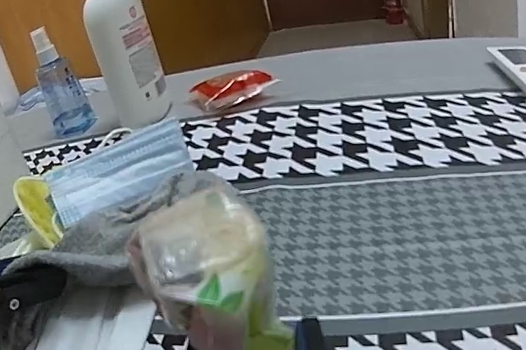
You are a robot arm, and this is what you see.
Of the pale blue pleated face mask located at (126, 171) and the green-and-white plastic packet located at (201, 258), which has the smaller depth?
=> The green-and-white plastic packet is closest.
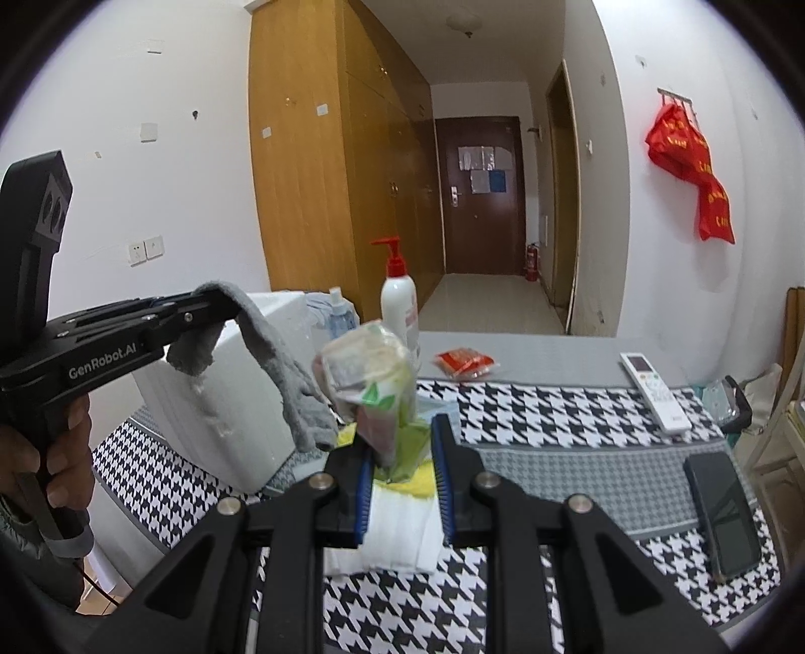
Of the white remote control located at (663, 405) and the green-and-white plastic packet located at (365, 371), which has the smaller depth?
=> The green-and-white plastic packet is closest.
